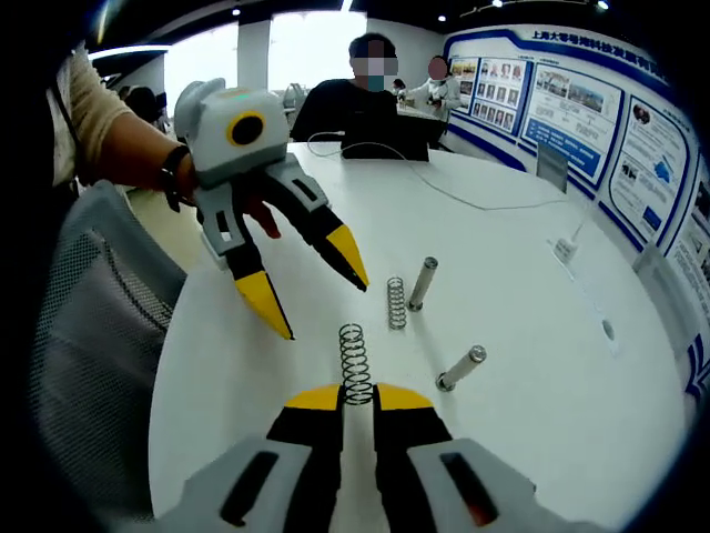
Looking at this photo, is the point at column 462, row 245 farther from the camera than the point at column 541, row 156? Return JSON. -> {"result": false}
What distance is the spring at column 355, row 362 from the camera at (inches)? Return JSON. -> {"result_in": 7.0}
What distance is the point at column 527, row 428 from the camera at (inches)? Return JSON. -> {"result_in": 5.2}
Tell me how far it is between the point at column 301, row 320 and the spring at column 355, row 362. (Unit: inches) Return JSON. -> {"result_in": 2.4}
Looking from the camera, how much further away is the point at column 350, row 142 than the point at column 301, row 320 (inches)? Return JSON. -> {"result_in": 11.6}
Who's closer to the camera, the point at column 375, row 258 or the point at column 495, row 341? Return JSON. -> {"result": "point at column 495, row 341"}
For the log: distance between the point at column 350, row 142 and the point at column 462, row 245 (inches)? Return JSON. -> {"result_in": 14.8}
